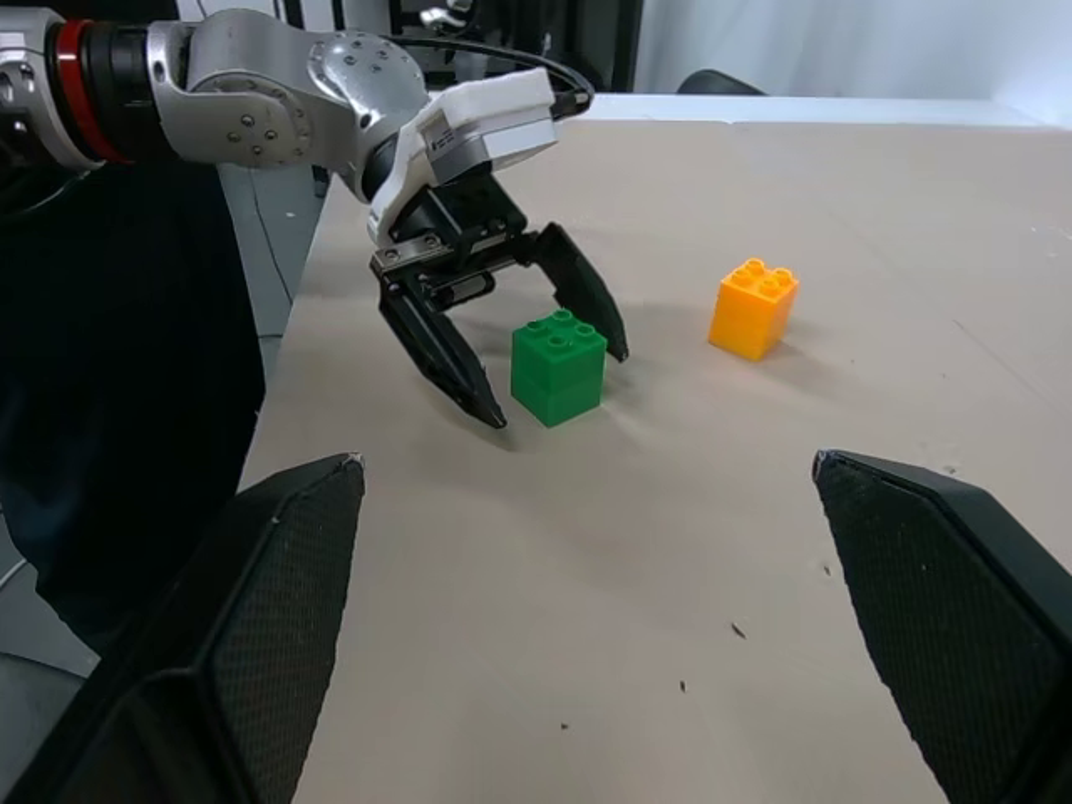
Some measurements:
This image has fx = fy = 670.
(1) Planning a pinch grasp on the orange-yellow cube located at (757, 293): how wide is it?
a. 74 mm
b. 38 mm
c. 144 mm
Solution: b
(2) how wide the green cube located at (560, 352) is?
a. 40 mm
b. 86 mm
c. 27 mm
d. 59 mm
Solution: a
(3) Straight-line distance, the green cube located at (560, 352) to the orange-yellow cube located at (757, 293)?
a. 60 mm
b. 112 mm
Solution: b
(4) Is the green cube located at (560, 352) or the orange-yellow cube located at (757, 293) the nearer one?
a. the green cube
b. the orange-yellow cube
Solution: a
